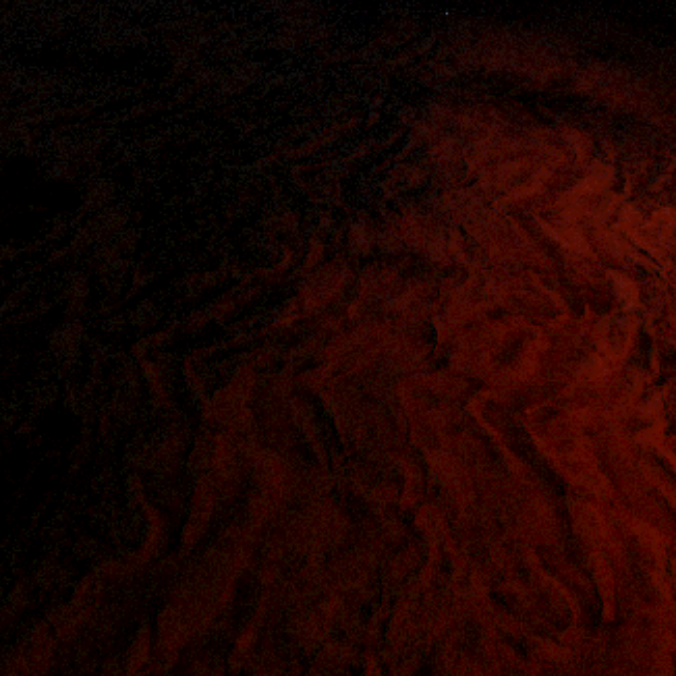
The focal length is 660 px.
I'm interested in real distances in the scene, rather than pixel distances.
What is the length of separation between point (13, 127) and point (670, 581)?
13.2 ft

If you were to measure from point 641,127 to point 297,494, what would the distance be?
3542 mm

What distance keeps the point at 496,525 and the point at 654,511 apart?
2.01ft

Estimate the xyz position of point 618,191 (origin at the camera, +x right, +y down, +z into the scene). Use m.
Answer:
(1.73, -0.89, 3.77)

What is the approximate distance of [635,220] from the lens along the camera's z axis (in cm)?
359

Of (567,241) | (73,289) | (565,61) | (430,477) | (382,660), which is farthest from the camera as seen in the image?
(565,61)

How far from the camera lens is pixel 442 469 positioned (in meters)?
2.58

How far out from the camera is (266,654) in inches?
87.9

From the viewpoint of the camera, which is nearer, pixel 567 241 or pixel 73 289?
pixel 73 289

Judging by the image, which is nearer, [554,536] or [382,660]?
[382,660]

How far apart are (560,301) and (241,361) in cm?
151

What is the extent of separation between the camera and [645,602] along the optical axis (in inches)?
89.2

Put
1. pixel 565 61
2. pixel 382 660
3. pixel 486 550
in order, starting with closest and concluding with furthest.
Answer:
pixel 382 660 < pixel 486 550 < pixel 565 61

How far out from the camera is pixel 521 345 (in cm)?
298

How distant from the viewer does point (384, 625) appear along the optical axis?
2255 mm

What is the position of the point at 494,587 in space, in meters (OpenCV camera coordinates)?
(0.54, 0.80, 2.32)

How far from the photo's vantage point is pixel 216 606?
7.59 ft

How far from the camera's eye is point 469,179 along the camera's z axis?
3.84 meters

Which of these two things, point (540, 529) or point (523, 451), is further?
point (523, 451)

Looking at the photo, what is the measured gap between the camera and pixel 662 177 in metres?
3.89

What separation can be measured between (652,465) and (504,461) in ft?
1.95

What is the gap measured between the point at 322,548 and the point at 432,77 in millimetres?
3545

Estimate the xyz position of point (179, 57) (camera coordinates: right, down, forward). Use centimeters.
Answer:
(-111, -203, 470)
